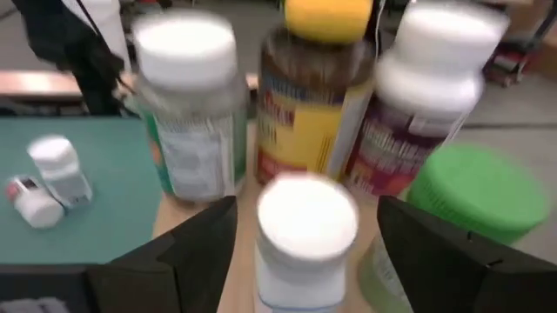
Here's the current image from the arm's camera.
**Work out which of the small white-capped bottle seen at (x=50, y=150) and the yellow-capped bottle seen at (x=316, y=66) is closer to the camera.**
The yellow-capped bottle.

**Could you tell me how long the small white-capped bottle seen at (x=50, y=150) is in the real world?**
3.6 in.

